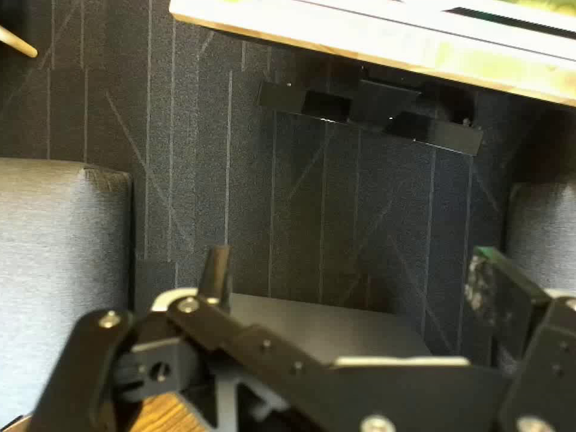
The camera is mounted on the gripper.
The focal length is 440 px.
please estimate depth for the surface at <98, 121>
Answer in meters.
1.462 m
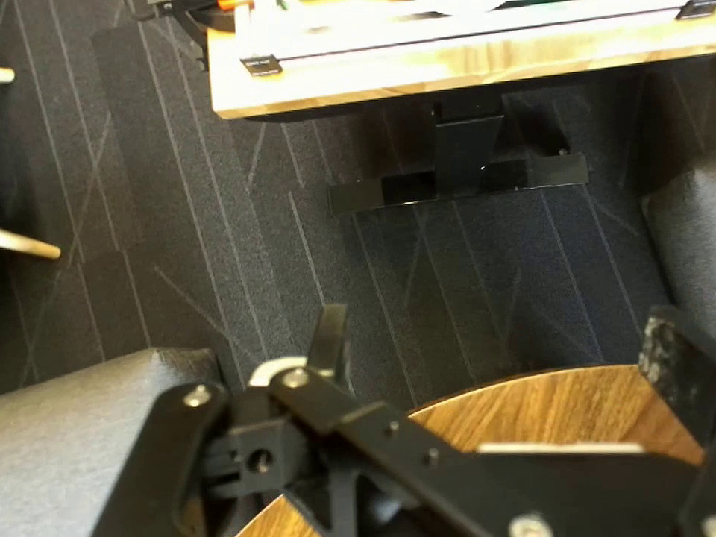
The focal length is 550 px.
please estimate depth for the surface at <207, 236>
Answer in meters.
1.551 m
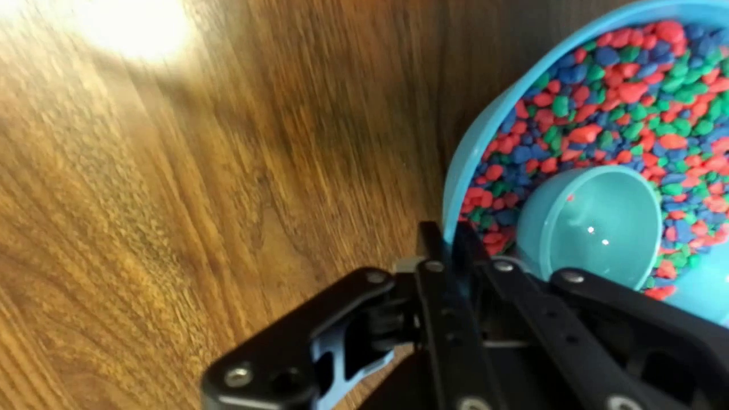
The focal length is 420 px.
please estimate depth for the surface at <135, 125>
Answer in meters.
0.178 m
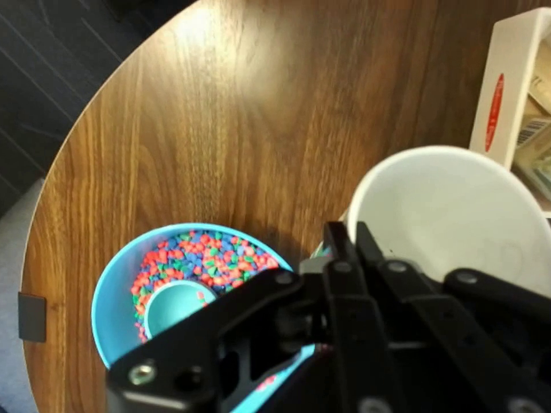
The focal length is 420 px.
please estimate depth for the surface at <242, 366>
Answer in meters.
0.106 m
